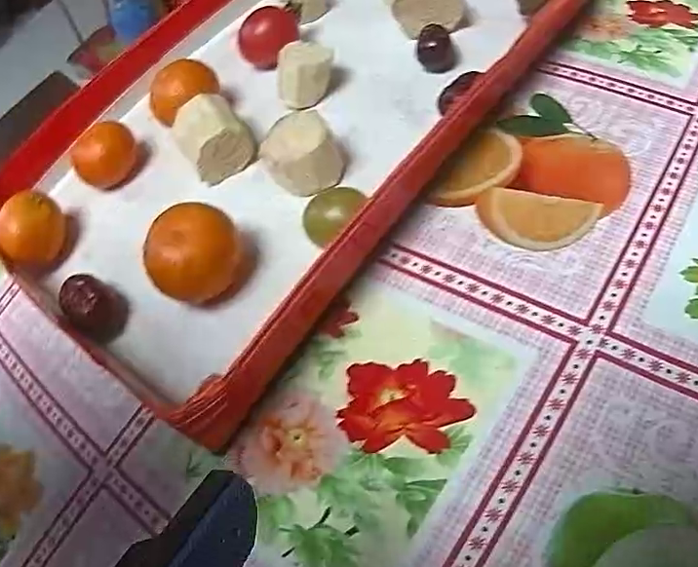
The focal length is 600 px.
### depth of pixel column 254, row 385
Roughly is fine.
Judging by eye, pixel column 254, row 385 is 181 mm from the camera.

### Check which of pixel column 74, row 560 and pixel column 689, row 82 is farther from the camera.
Of pixel column 74, row 560 and pixel column 689, row 82, the one sitting further away is pixel column 689, row 82.

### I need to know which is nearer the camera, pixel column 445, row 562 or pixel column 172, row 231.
Comparing how far pixel column 445, row 562 and pixel column 172, row 231 are from the camera, the nearer is pixel column 445, row 562.

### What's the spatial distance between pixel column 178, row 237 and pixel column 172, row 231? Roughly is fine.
Pixel column 178, row 237 and pixel column 172, row 231 are 4 mm apart.

